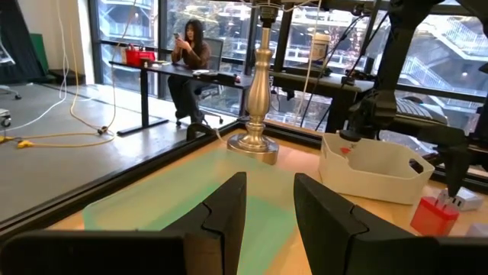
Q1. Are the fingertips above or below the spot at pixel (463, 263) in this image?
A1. In the image, the fingertips are above the spot at pixel (463, 263).

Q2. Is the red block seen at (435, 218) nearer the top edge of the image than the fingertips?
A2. No.

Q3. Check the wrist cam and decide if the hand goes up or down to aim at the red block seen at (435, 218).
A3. The gripper should go down.

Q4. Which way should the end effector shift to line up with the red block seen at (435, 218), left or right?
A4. The red block seen at (435, 218)? right.

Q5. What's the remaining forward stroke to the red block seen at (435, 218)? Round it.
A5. 23cm forward.

